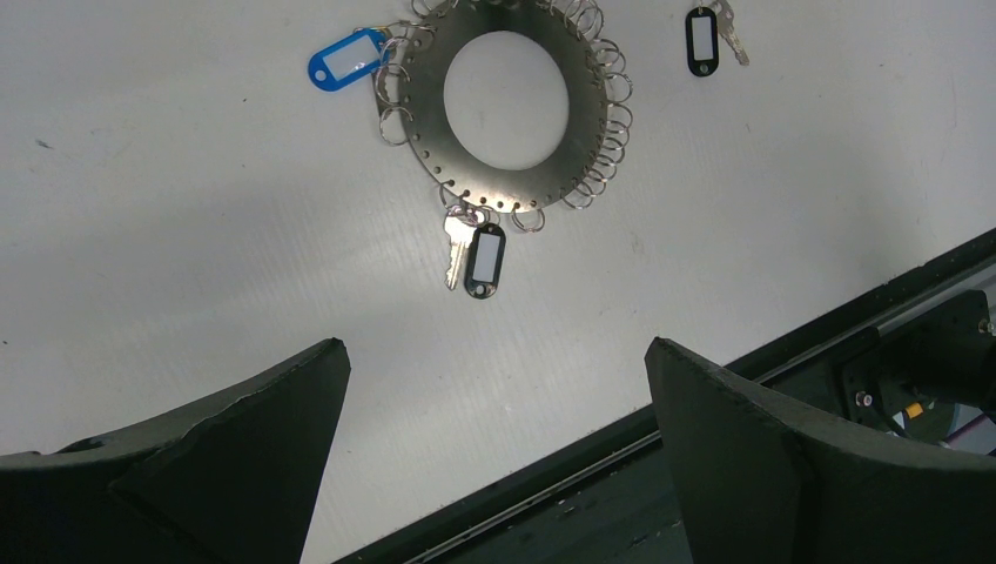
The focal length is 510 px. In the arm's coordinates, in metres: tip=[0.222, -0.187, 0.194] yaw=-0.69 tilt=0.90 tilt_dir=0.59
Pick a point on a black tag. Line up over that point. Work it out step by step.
Black tag: at (482, 259)
Going straight down, the gripper lands at: (405, 308)
Gap right in the image ~ 0.048 m
Gap up in the image ~ 0.031 m
Image right, in the arm's axes = (cos(yaw), sin(yaw)) = (cos(-0.69), sin(-0.69)) = (0.771, -0.637)
Image up, in the arm's axes = (-sin(yaw), cos(yaw)) = (0.637, 0.771)
Move = gap right * image right + gap up * image up = 0.048 * (0.771, -0.637) + 0.031 * (0.637, 0.771) = (0.057, -0.007) m
Target = tip + move = (0.222, -0.187) + (0.057, -0.007) = (0.279, -0.194) m
Length of the move = sqrt(0.057**2 + (-0.007)**2) = 0.057 m
Lined up to begin with (within 0.02 m)? 0.057 >= 0.02, so no
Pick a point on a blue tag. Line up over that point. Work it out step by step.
Blue tag: at (349, 56)
Going straight down, the gripper lands at: (405, 308)
Gap right in the image ~ -0.034 m
Gap up in the image ~ 0.146 m
Image right, in the arm's axes = (cos(yaw), sin(yaw)) = (cos(-0.69), sin(-0.69)) = (0.771, -0.637)
Image up, in the arm's axes = (-sin(yaw), cos(yaw)) = (0.637, 0.771)
Move = gap right * image right + gap up * image up = -0.034 * (0.771, -0.637) + 0.146 * (0.637, 0.771) = (0.067, 0.134) m
Target = tip + move = (0.222, -0.187) + (0.067, 0.134) = (0.289, -0.053) m
Length of the move = sqrt(0.067**2 + 0.134**2) = 0.150 m
Lined up to begin with (within 0.02 m)? 0.150 >= 0.02, so no
